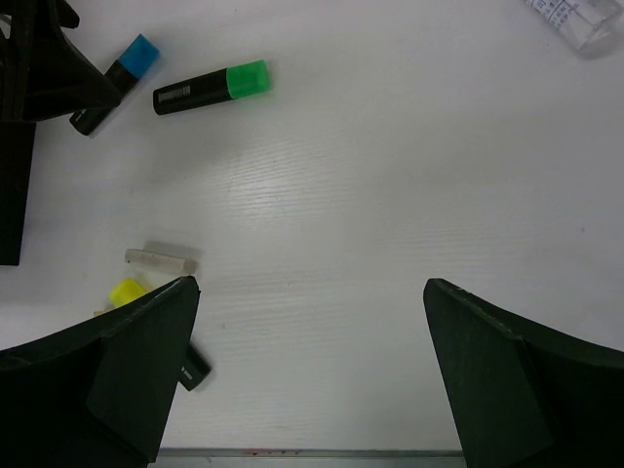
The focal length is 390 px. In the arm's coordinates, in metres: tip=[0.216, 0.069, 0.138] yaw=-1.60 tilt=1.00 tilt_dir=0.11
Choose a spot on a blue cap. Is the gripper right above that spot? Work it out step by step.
Blue cap: pixel (139, 56)
Where the gripper would land: (351, 284)
Offset right in the image ≈ -0.185 m
Offset up in the image ≈ 0.203 m
Image right, in the arm's axes = (cos(yaw), sin(yaw)) = (cos(-1.60), sin(-1.60)) = (-0.029, -1.000)
Image up, in the arm's axes = (-sin(yaw), cos(yaw)) = (1.000, -0.029)
Move = offset right × image right + offset up × image up = -0.185 × (-0.029, -1.000) + 0.203 × (1.000, -0.029) = (0.208, 0.179) m
New position = tip + move = (0.216, 0.069) + (0.208, 0.179) = (0.424, 0.248) m
Distance to move = √(0.208² + 0.179²) = 0.274 m
Lined up (within 0.02 m)? 0.274 ≥ 0.02, so no
